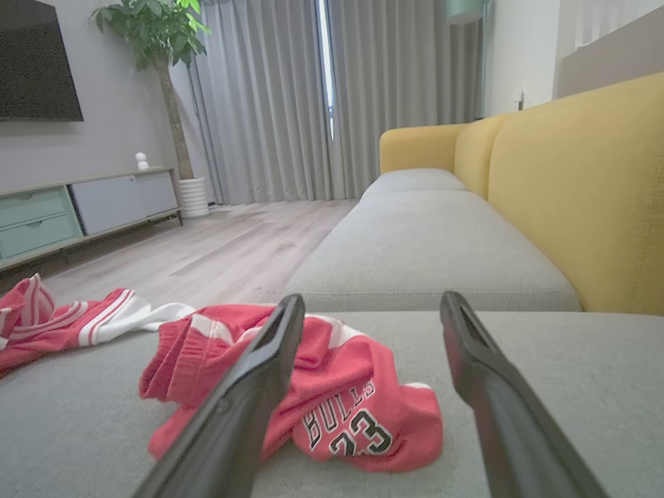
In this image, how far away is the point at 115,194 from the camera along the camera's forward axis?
2449mm

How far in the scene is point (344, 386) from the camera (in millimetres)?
231

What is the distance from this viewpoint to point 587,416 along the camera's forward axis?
229 millimetres

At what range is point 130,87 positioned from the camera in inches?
121.33

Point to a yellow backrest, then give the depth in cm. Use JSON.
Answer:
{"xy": [617, 180], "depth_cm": 49.5}

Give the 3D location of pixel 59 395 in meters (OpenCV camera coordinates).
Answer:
(-0.261, 0.140, 0.335)

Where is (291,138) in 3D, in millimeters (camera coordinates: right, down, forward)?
(-417, -1157, 3760)

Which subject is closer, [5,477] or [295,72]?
[5,477]

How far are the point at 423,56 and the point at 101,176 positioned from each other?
2849mm

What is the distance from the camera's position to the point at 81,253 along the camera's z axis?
8.231 ft

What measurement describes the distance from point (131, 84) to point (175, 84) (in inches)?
22.97

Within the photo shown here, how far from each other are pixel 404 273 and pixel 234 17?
3886 mm

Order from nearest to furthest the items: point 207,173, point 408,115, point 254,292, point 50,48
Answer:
point 254,292 → point 50,48 → point 408,115 → point 207,173

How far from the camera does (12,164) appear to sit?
7.195ft

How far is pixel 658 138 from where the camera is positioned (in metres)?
0.43

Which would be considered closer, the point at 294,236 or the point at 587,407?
the point at 587,407

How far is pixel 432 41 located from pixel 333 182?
5.337 feet

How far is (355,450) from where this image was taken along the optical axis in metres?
0.20
